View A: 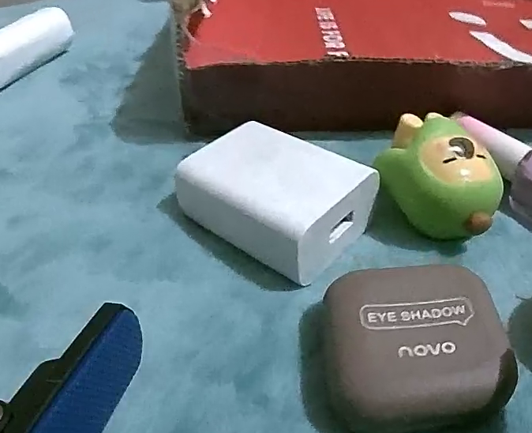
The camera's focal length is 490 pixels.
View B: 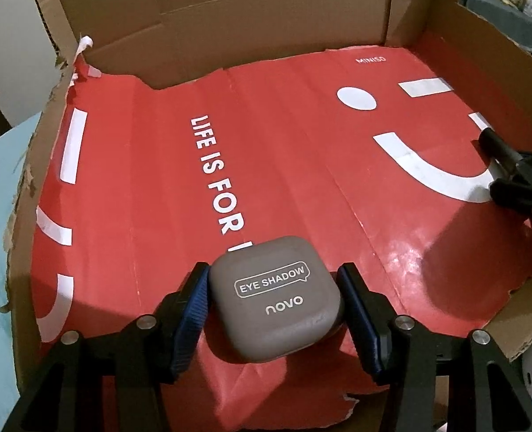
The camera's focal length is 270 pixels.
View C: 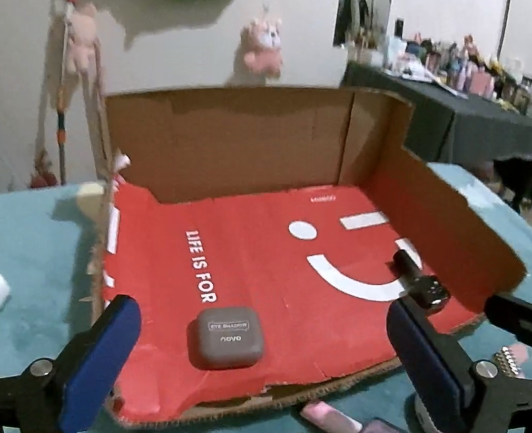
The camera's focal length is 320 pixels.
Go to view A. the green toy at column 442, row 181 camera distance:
5.9 in
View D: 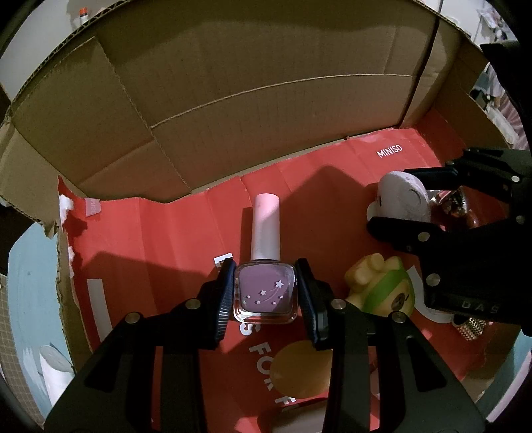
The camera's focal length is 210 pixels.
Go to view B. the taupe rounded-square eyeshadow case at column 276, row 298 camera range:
3.9 in
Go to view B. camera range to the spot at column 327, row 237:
5.3 in
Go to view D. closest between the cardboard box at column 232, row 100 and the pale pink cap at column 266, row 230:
the cardboard box
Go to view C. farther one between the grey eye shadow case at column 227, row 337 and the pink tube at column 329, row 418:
the grey eye shadow case
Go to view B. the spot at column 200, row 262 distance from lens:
4.5 in
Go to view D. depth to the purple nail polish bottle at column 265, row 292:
4.0 in
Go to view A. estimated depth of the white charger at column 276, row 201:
5.9 in
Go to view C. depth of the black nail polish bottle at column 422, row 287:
10.8 in
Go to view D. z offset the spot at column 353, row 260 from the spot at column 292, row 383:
1.7 in
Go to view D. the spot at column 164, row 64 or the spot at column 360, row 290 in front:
the spot at column 164, row 64
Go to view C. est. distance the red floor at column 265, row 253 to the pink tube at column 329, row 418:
7.0 in
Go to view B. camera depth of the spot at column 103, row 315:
3.8 in
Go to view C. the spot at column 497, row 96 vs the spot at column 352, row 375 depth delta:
44.8 in
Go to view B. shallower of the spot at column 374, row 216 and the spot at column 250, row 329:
the spot at column 250, row 329
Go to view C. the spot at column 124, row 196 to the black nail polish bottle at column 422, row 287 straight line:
12.1 in
